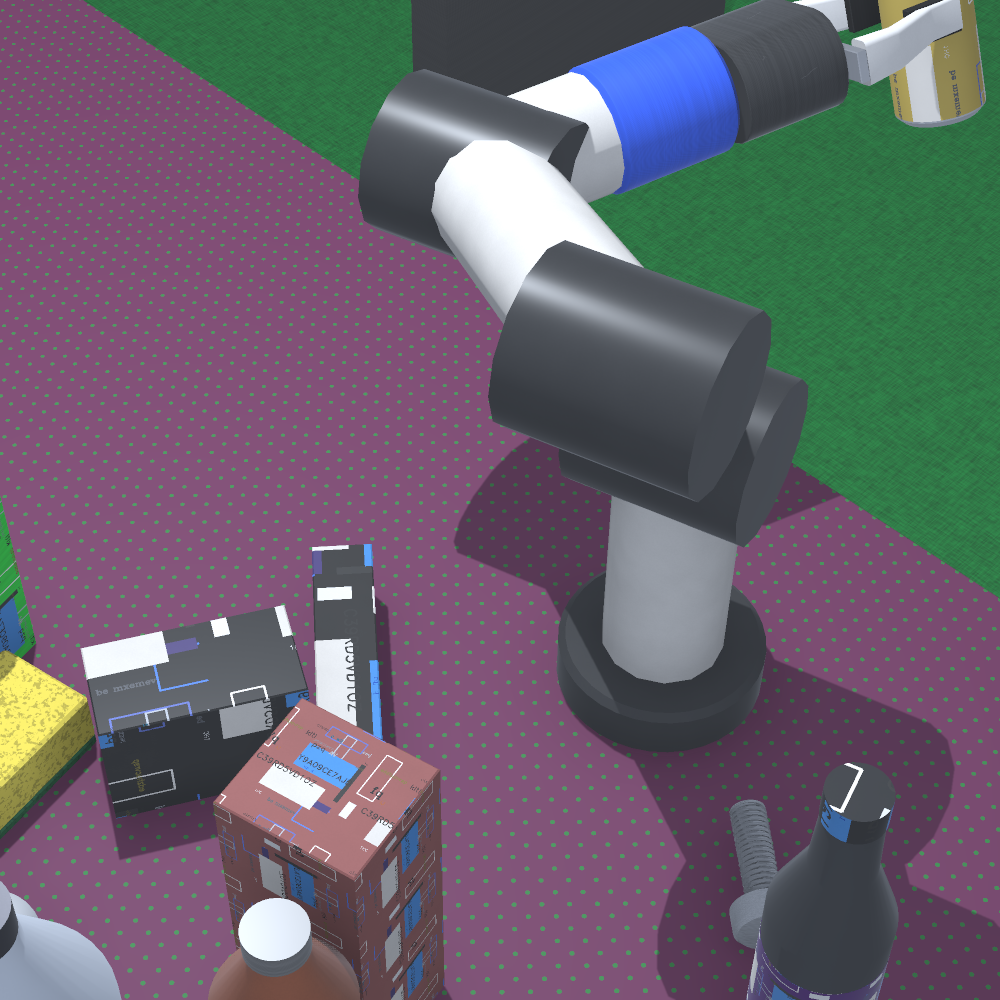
How much distance separates the camera from the bottle @ x=832, y=900? Answer in a sentence. -> Its depth is about 92.0 cm.
How far does the bolt @ x=751, y=868 lie from the point of view of this shot? Answer in a sentence. -> I'd say 110.3 cm.
What's the depth to the box @ x=190, y=705? Tell me briefly. -> Approximately 110.6 cm.
